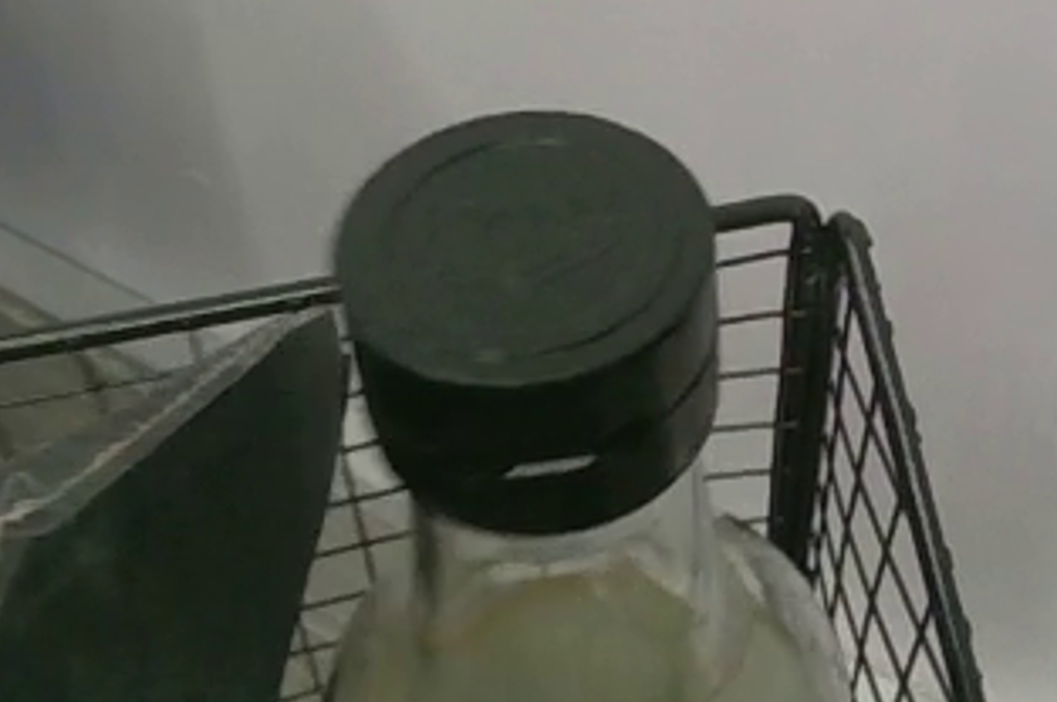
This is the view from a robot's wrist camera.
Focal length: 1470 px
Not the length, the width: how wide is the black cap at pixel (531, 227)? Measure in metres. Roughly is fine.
Approx. 0.03 m
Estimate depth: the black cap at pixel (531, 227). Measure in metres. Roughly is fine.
Approx. 0.12 m
